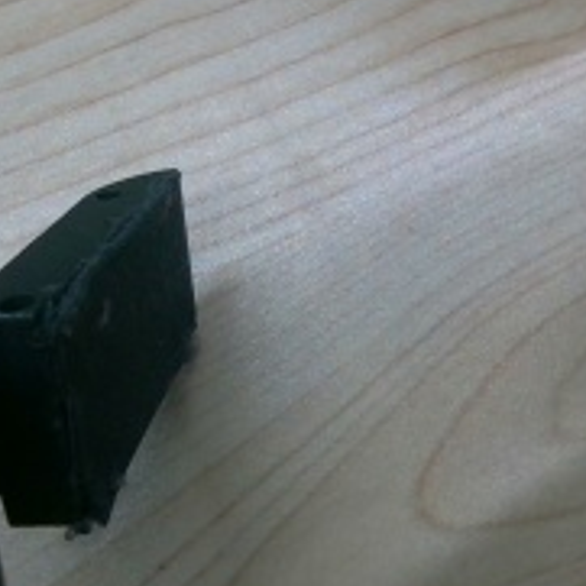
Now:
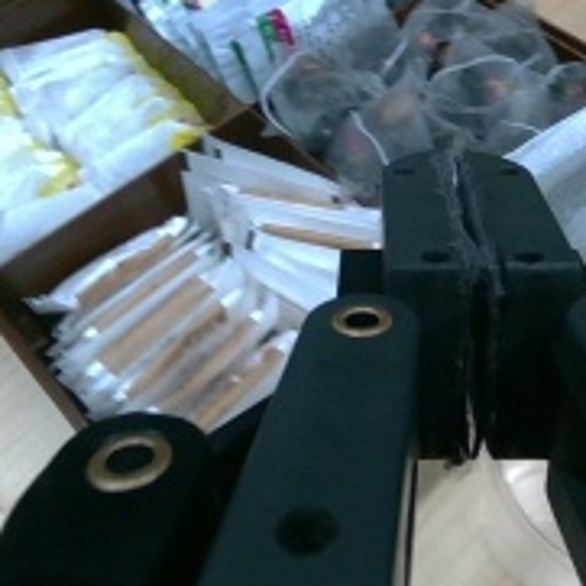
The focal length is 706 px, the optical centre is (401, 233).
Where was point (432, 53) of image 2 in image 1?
out of view
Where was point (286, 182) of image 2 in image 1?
out of view
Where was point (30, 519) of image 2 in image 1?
on the gripper
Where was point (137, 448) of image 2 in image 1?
on the gripper
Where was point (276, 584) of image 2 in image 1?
on the gripper
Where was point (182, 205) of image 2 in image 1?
out of view
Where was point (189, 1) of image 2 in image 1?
out of view
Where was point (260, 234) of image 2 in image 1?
out of view
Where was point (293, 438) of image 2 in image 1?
on the gripper
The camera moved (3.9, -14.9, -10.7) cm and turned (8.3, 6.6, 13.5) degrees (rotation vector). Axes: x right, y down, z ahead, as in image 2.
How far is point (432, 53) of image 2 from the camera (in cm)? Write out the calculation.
In image 1: out of view, so can't triangulate
Estimated depth: about 31.9 cm
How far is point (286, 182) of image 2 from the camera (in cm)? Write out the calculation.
In image 1: out of view, so can't triangulate
Estimated depth: about 27.7 cm
